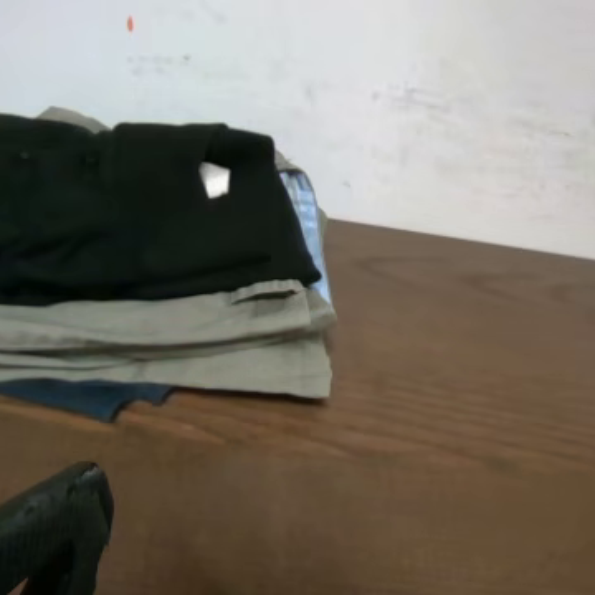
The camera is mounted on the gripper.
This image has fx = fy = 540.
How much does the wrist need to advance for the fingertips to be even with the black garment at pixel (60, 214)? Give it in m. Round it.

The black garment at pixel (60, 214) is 0.24 metres ahead.

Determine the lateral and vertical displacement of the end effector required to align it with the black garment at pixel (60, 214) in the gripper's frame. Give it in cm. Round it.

The in-plane displacement from the gripper axis to the black garment at pixel (60, 214) amounts to 18 centimetres left and 2 centimetres down.

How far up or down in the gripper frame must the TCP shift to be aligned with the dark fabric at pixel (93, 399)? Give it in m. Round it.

The gripper's vertical error to the dark fabric at pixel (93, 399), expressed in its own frame, is 0.12 metres down.

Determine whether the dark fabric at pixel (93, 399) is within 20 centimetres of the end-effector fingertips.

no

